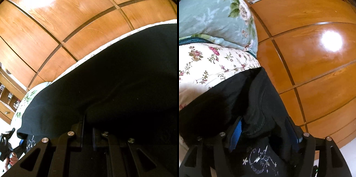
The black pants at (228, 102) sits 122 millimeters from the camera.
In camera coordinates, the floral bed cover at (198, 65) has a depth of 88 millimeters.
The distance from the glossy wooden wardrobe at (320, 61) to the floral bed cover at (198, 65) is 658 millimeters.
